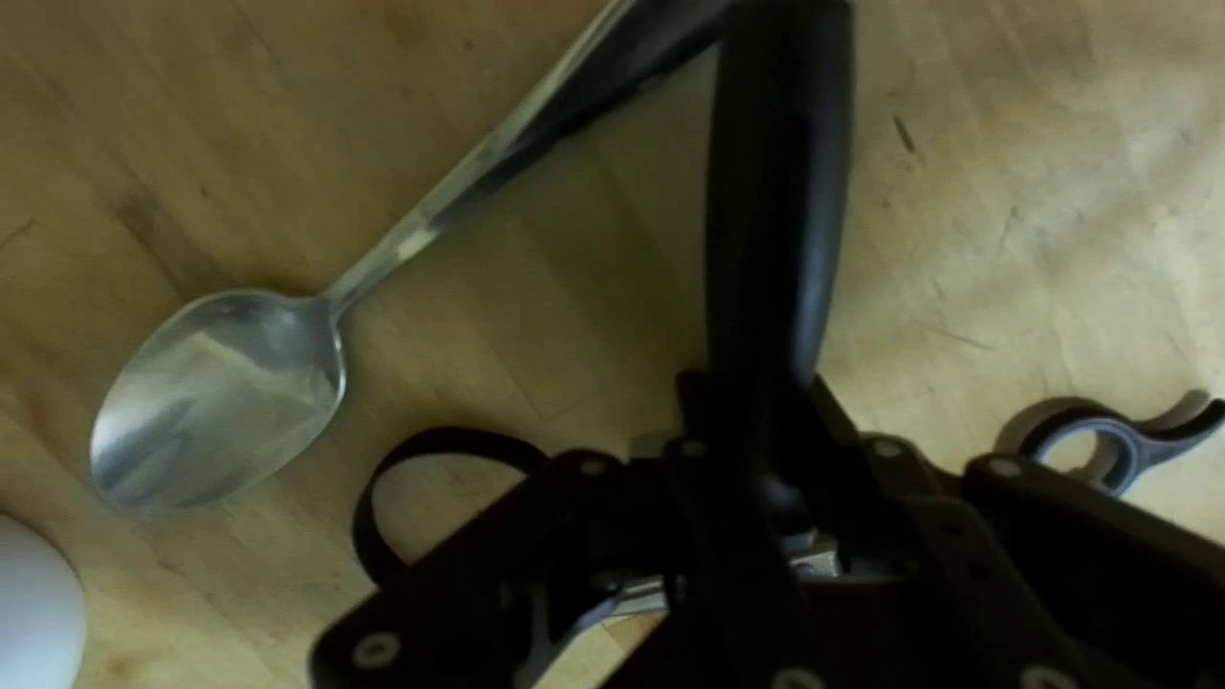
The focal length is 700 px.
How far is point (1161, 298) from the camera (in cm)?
15.8
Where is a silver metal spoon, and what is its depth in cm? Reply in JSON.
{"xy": [227, 390], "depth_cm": 14.9}
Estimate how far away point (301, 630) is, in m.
0.203
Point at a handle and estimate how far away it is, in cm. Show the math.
Location: (780, 135)
Endpoints: (708, 225), (839, 236)
Size in pixels = √((839 - 708)² + (236 - 225)²) = 131 px
True size ≈ 2.3 cm
Distance = focal length × true size / size in pixels = 700 × 2.3 / 131 = 12.3 cm
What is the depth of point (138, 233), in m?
0.159
